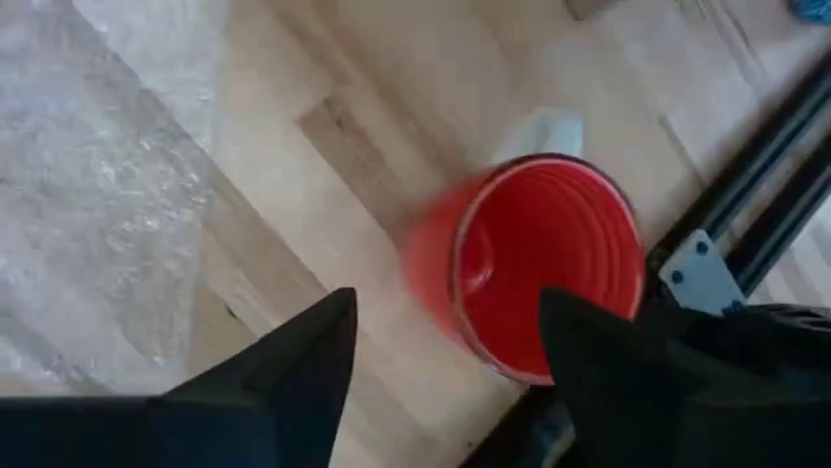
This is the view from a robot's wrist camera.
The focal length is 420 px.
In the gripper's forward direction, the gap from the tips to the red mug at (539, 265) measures 104 mm.
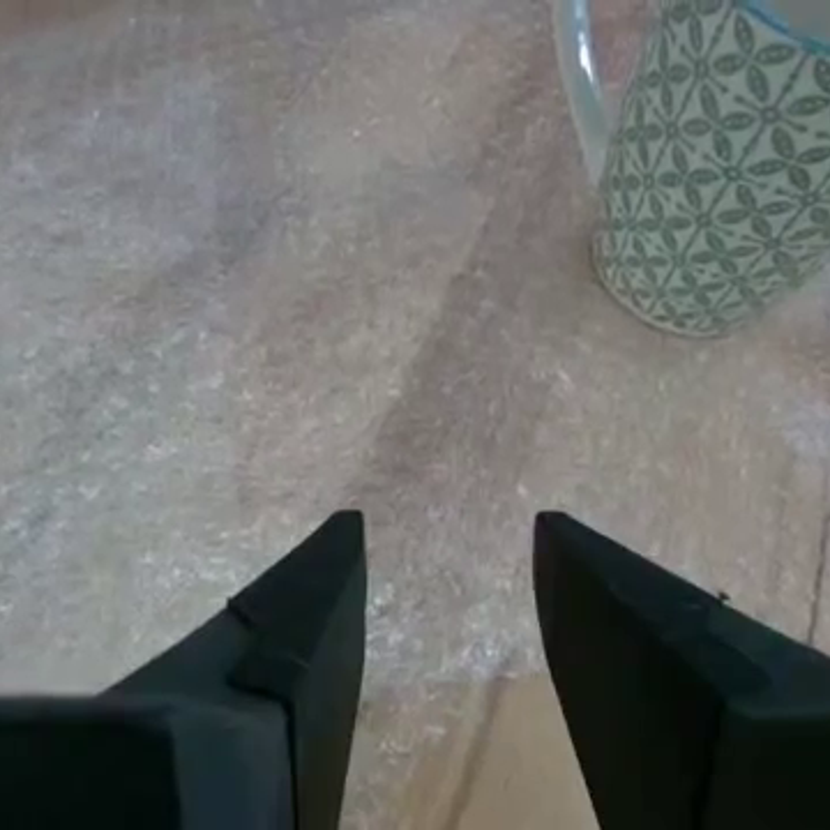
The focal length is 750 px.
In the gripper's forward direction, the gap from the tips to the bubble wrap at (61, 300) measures 145 mm.
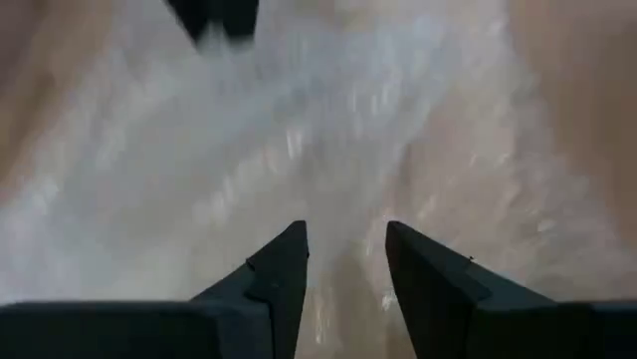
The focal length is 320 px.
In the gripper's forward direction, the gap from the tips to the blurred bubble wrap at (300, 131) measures 70 mm.
